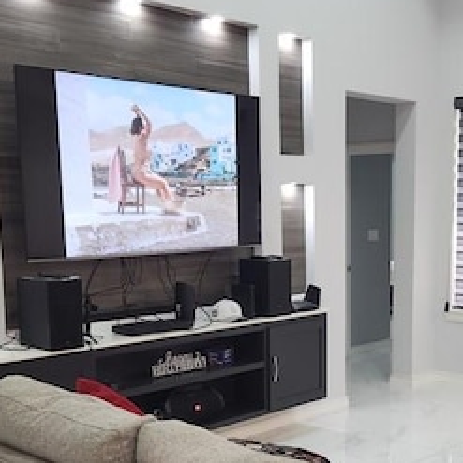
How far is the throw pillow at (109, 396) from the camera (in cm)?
280.4
